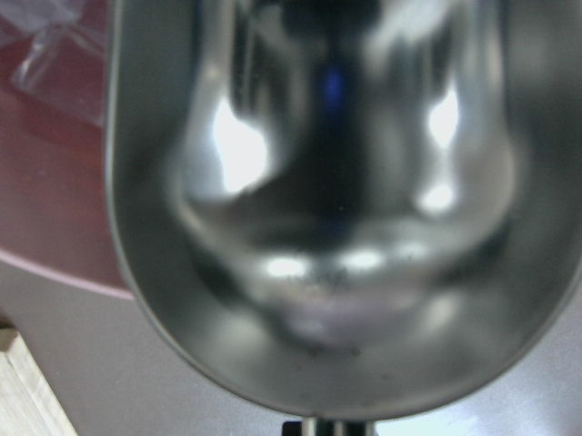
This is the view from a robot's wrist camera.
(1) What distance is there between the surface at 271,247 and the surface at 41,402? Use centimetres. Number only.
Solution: 20.0
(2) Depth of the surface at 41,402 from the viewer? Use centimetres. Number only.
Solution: 22.5
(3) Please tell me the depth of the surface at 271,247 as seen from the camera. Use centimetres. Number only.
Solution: 10.5
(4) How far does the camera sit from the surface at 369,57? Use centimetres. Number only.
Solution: 11.0
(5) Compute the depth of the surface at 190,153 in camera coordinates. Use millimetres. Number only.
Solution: 102
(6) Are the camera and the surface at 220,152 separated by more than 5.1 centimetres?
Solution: Yes
